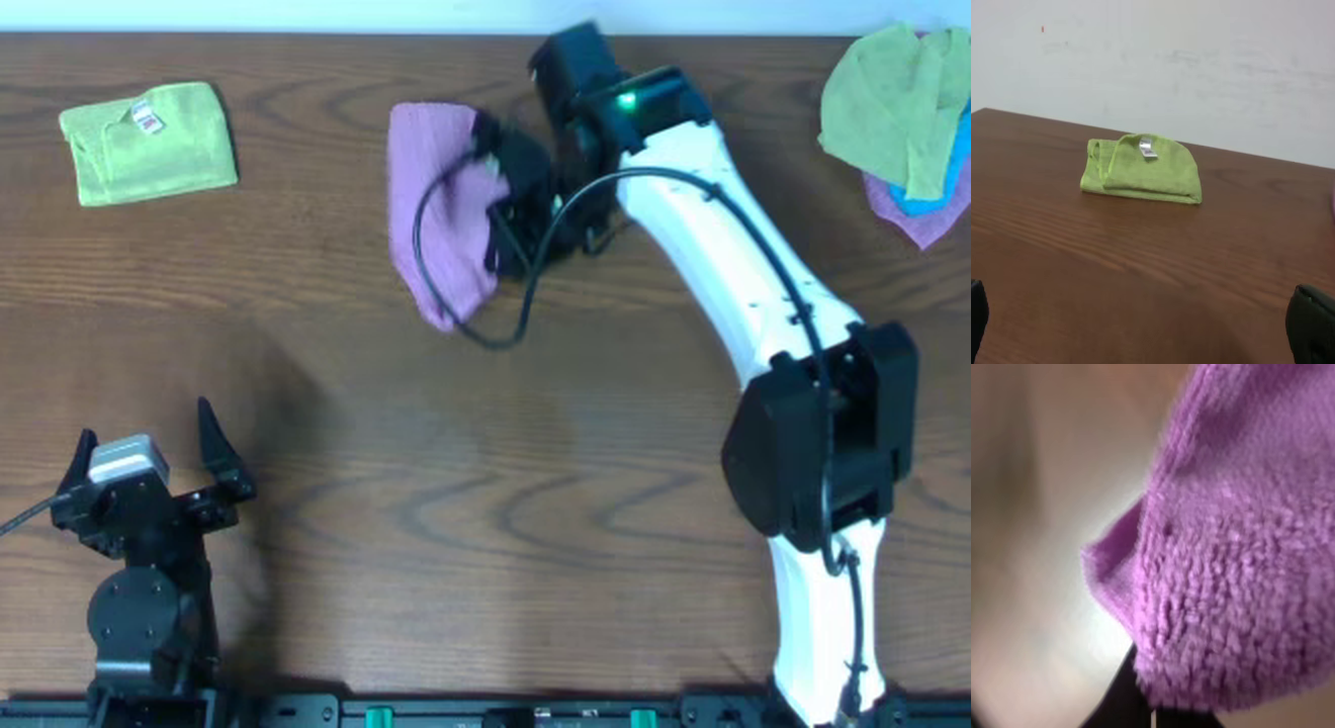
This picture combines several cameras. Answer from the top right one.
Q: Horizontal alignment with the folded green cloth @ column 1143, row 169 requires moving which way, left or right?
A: right
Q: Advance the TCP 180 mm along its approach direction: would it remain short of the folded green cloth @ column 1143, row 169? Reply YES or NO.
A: YES
